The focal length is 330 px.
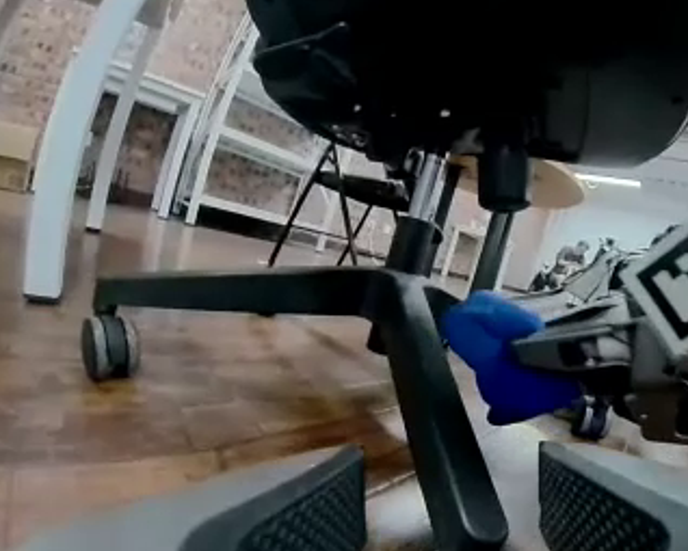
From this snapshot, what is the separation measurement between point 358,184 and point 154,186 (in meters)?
1.891

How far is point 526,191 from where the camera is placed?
0.325m

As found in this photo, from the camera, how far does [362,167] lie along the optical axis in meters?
3.465

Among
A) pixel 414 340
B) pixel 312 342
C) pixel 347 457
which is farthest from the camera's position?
pixel 312 342

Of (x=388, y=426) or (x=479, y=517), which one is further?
(x=388, y=426)

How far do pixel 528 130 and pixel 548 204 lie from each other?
1.669 m

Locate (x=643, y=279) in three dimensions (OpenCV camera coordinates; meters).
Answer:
(0.171, 0.001, 0.137)

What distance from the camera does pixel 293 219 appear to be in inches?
50.38

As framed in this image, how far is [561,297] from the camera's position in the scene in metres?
1.370

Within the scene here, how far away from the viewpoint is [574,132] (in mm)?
311

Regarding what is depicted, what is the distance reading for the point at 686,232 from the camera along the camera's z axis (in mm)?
116

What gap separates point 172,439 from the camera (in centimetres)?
26.1

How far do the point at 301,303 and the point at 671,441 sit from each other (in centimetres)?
36.5

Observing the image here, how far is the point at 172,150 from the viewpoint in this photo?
2130 mm

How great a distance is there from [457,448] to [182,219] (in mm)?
2316

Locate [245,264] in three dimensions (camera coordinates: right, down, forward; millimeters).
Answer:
(-350, -38, 1200)

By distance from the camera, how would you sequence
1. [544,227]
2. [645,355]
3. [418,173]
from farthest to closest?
[544,227]
[418,173]
[645,355]

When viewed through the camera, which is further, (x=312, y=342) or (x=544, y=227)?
(x=544, y=227)

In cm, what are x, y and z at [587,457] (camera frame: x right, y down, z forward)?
(5.8, 4.7, 5.9)

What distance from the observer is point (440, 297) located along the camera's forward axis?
38.8cm

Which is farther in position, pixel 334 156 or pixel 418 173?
pixel 334 156

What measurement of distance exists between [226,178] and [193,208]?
73.8 cm

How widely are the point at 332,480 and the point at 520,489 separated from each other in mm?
292
